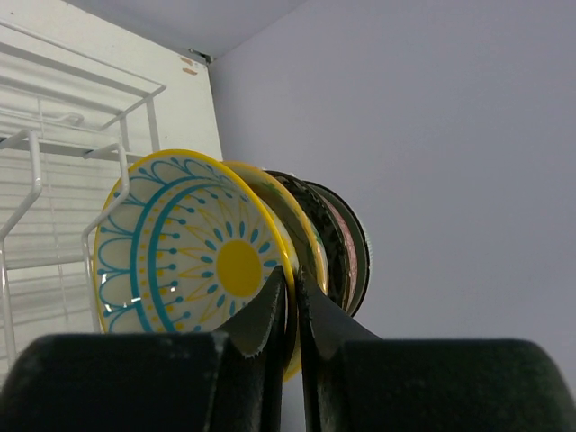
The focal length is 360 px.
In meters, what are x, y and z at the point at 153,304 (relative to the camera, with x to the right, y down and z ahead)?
(-0.080, 0.047, 0.199)

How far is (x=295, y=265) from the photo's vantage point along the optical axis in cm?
14.9

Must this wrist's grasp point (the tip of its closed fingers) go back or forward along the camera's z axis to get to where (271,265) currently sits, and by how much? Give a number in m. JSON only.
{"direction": "forward", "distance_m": 0.038}

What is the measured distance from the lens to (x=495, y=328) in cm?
45.5

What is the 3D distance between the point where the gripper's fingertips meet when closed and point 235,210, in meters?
0.054

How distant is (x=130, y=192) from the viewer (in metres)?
0.186

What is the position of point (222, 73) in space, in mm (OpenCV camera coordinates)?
(-141, -288, 684)

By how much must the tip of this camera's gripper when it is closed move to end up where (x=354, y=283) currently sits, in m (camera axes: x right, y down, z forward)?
(0.035, 0.017, 0.052)

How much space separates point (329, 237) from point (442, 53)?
42.1 centimetres

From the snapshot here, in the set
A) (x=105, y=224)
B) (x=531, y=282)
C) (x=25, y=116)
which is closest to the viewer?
(x=105, y=224)

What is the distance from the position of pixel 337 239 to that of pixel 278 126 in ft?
1.544

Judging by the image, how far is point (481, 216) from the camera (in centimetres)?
46.3

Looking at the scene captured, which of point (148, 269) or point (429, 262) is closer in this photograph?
point (148, 269)

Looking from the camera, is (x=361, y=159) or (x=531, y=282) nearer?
(x=531, y=282)

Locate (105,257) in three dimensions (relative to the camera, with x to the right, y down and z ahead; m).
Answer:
(-0.104, 0.020, 0.192)

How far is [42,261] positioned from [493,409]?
0.435 m

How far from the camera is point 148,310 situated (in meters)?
0.198

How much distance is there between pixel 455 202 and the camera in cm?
48.0

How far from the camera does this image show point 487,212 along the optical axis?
0.459 m

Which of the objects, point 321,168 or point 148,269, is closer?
point 148,269

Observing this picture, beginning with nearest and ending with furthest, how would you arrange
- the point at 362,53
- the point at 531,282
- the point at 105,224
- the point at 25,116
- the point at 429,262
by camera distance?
the point at 105,224, the point at 25,116, the point at 531,282, the point at 429,262, the point at 362,53

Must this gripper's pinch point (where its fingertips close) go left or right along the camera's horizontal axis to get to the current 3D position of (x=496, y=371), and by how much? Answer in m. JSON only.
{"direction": "right", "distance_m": 0.020}

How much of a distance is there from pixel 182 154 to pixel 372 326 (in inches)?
18.32

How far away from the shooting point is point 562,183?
1.357 feet

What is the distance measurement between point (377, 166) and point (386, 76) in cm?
13.4

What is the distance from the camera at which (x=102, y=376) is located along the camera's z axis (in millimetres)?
32

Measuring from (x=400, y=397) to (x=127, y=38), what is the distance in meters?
0.612
